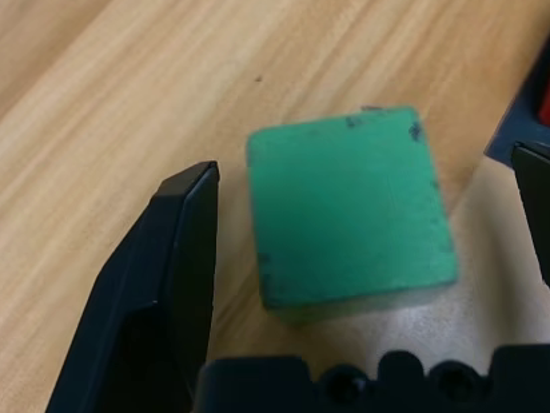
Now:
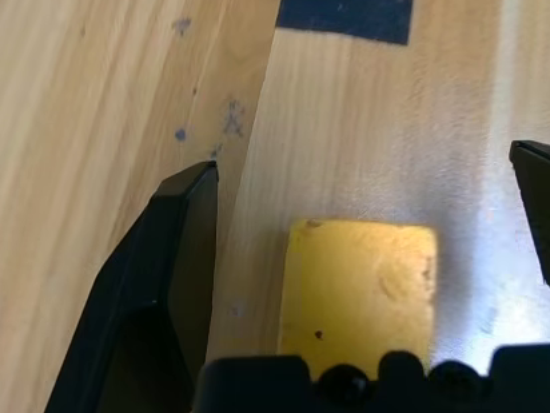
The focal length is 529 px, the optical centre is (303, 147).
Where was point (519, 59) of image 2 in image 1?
out of view
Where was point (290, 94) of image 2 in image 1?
[478, 242]
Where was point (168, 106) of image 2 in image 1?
hidden
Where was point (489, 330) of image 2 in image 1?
out of view
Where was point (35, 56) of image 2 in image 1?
[197, 88]
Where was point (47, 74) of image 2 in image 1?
[203, 112]
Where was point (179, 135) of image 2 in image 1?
hidden
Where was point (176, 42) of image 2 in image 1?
hidden
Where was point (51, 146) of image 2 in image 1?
hidden
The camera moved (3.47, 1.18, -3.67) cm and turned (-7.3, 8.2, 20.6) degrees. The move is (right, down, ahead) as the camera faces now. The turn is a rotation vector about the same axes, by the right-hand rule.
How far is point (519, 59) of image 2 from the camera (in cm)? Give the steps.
Match in image 1: out of view, so can't triangulate
Estimated depth ≈ 19.1 cm
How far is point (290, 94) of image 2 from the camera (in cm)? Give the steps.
Match in image 1: (478, 242)
Lens distortion: small
With the camera's turn undone = (478, 242) rotated by (7.3, -8.2, -20.6) degrees = (407, 121)
Disparity in x = 407 - 290 = 117 px
Pixels from centre = 407 - 303 = 104 px
Depth = (focal length × move right - pixels from centre × move ahead) / disparity = (529 × 3.47 - 104 × (-3.67)) / 117 = (1835.63 - (-381.68)) / 117 = 2217.31 / 117 = 19.0 cm
